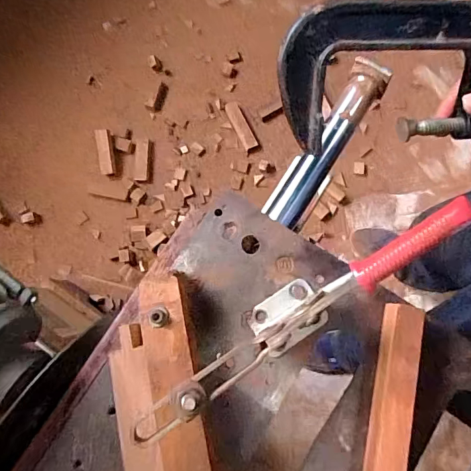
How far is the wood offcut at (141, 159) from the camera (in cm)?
132.8
